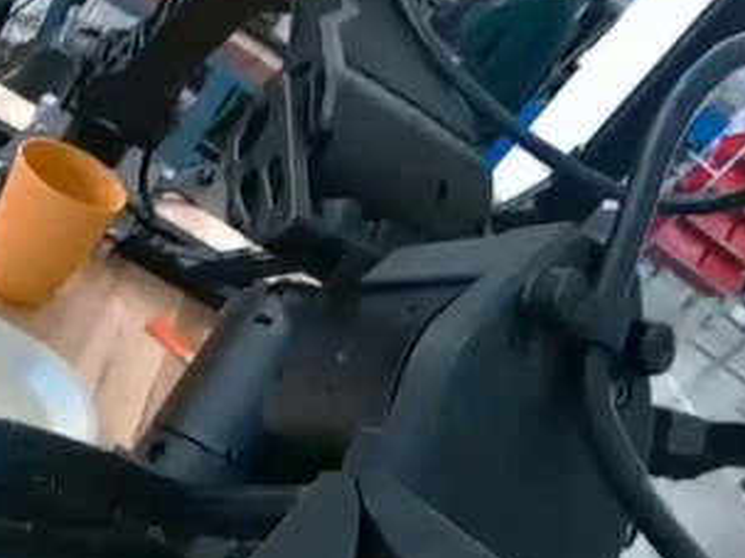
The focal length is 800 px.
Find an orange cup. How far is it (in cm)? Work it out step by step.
Position in the image: (33, 239)
Opposite edges: (20, 303), (83, 150)
Apparent size = √((83 - 20)² + (303 - 150)²) = 165 px
True size ≈ 12.0 cm
Distance = focal length × true size / apparent size = 800 × 12.0 / 165 = 58.2 cm
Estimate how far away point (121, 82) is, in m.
0.611
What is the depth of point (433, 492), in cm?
14.1
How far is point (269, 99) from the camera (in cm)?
23.5
